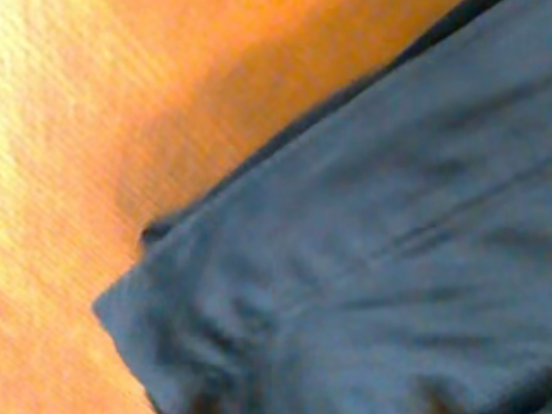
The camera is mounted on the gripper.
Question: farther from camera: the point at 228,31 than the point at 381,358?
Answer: No.

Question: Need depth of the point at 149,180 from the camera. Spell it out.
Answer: One hundred fifty-two millimetres.

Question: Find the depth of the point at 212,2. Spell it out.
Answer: One hundred thirty-seven millimetres.

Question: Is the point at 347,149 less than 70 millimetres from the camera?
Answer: No.

